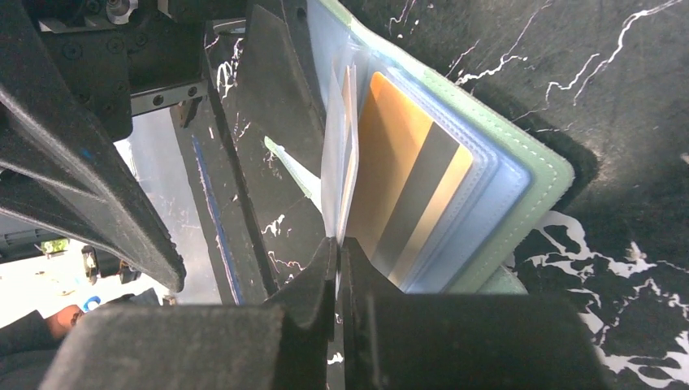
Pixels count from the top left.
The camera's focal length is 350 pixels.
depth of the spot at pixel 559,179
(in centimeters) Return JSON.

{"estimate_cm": 10}

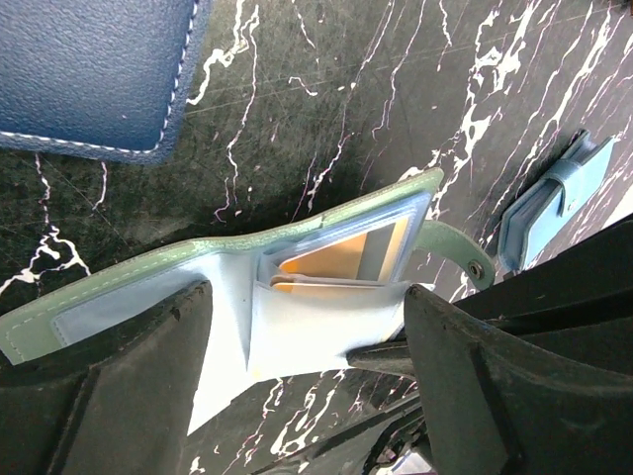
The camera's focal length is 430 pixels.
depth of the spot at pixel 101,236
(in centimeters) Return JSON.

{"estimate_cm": 12}

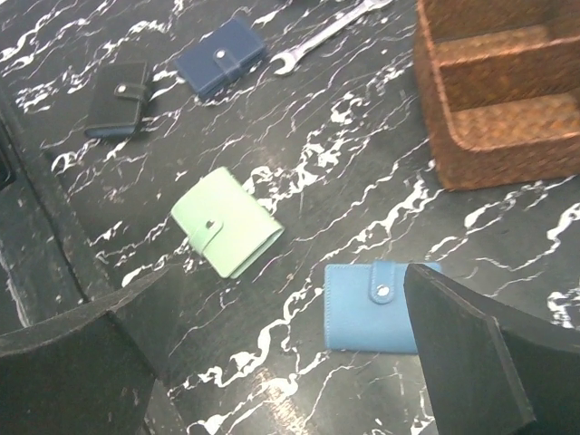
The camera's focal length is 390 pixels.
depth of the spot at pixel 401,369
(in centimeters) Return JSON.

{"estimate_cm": 34}

